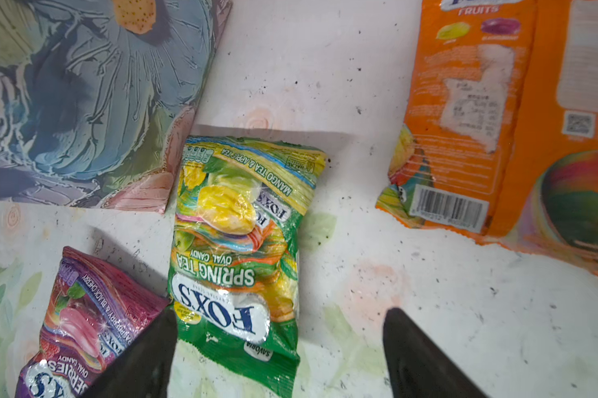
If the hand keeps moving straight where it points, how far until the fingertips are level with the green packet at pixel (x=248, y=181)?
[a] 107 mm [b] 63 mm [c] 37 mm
a
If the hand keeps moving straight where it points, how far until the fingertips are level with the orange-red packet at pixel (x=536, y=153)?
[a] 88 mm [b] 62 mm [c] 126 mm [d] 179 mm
b
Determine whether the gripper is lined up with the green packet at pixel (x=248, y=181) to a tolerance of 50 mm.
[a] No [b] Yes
b
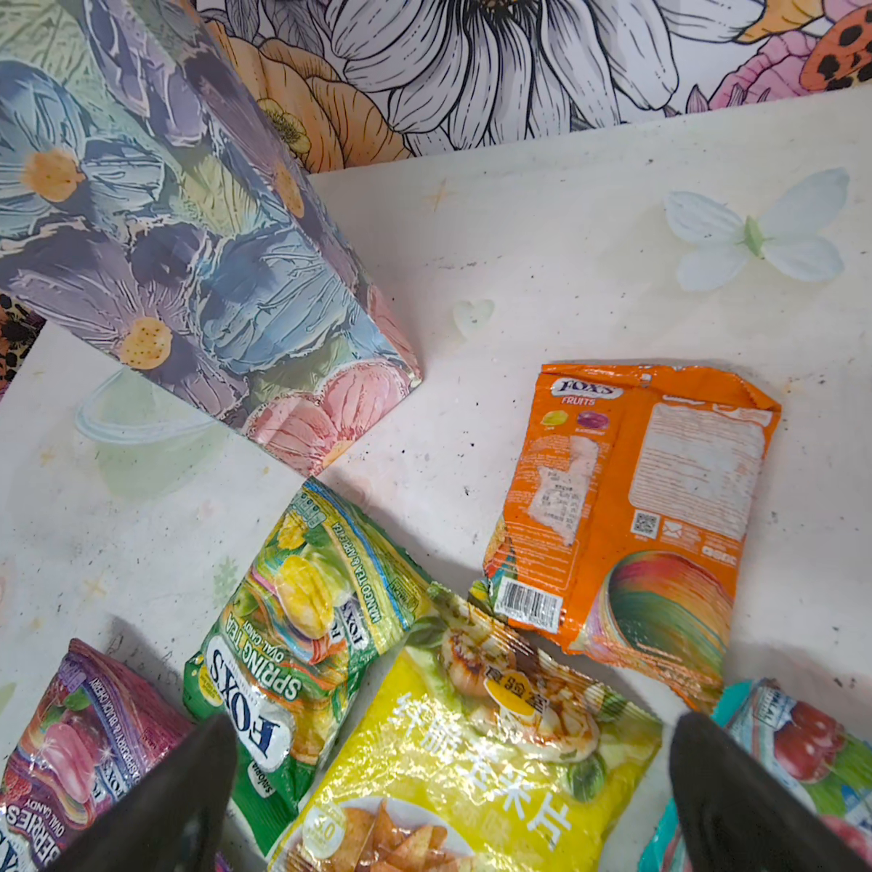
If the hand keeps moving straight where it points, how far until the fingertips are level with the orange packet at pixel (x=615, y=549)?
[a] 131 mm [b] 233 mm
a
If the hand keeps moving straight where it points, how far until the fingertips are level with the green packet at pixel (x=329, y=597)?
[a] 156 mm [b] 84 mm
a
